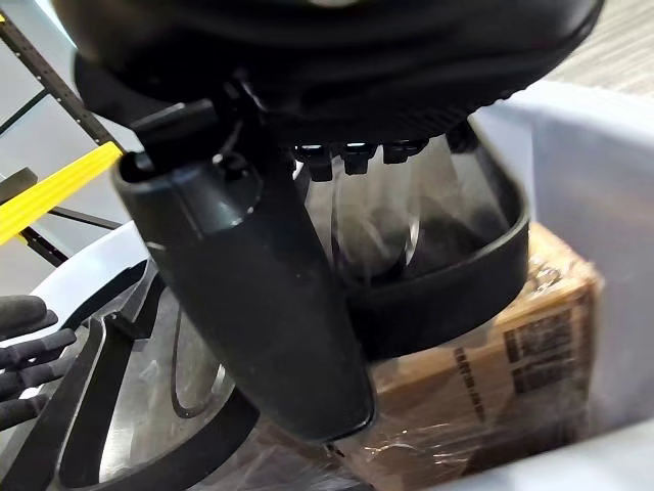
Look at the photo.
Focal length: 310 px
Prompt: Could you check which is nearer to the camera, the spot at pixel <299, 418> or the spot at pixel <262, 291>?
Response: the spot at pixel <262, 291>

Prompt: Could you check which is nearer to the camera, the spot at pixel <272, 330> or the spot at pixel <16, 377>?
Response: the spot at pixel <272, 330>

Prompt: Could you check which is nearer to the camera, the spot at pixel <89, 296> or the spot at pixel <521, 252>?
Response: the spot at pixel <521, 252>

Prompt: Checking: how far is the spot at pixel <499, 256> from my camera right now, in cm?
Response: 8.9 cm

